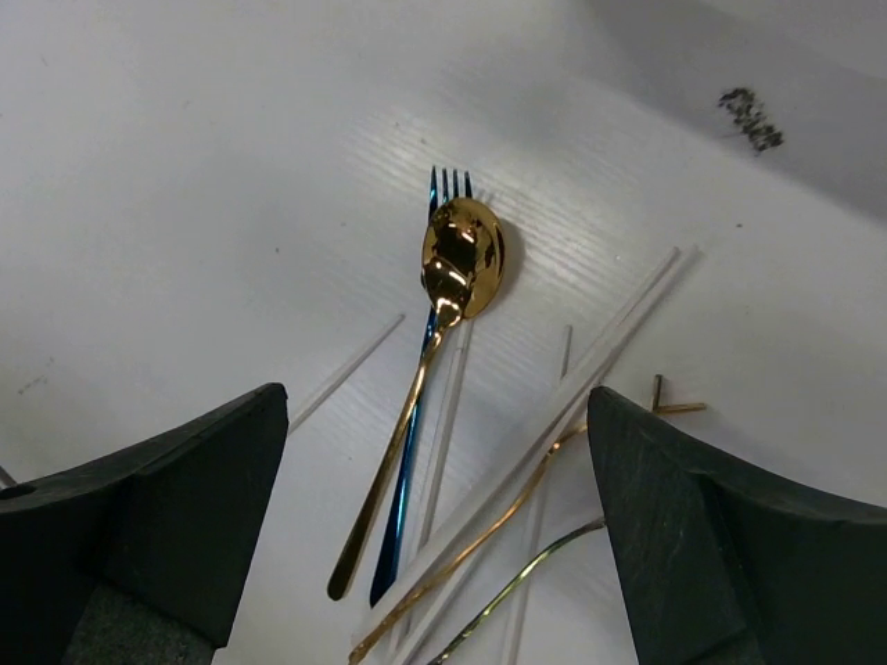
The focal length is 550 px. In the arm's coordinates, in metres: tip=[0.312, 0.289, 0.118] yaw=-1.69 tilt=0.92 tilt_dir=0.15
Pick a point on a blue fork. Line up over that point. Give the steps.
Blue fork: at (390, 554)
Going straight down, the gripper lands at: (518, 373)
Error right in the image ~ -0.065 m
Error up in the image ~ -0.090 m
Image right, in the arm's axes = (cos(yaw), sin(yaw)) = (cos(-1.69), sin(-1.69)) = (-0.119, -0.993)
Image up, in the arm's axes = (-sin(yaw), cos(yaw)) = (0.993, -0.119)
Move = error right * image right + error up * image up = -0.065 * (-0.119, -0.993) + (-0.090) * (0.993, -0.119) = (-0.082, 0.075) m
New position = tip + move = (0.312, 0.289) + (-0.082, 0.075) = (0.230, 0.364) m
Distance to move = sqrt((-0.082)**2 + 0.075**2) = 0.111 m
Lined up before moving (within 0.02 m)? 0.111 >= 0.02, so no
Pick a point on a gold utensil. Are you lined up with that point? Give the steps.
Gold utensil: at (463, 248)
Going straight down, the gripper lands at: (518, 373)
Error right in the image ~ -0.015 m
Error up in the image ~ 0.052 m
Image right, in the arm's axes = (cos(yaw), sin(yaw)) = (cos(-1.69), sin(-1.69)) = (-0.119, -0.993)
Image up, in the arm's axes = (-sin(yaw), cos(yaw)) = (0.993, -0.119)
Move = error right * image right + error up * image up = -0.015 * (-0.119, -0.993) + 0.052 * (0.993, -0.119) = (0.053, 0.009) m
New position = tip + move = (0.312, 0.289) + (0.053, 0.009) = (0.365, 0.298) m
Distance to move = sqrt(0.053**2 + 0.009**2) = 0.054 m
Lined up (within 0.02 m)? 0.054 >= 0.02, so no
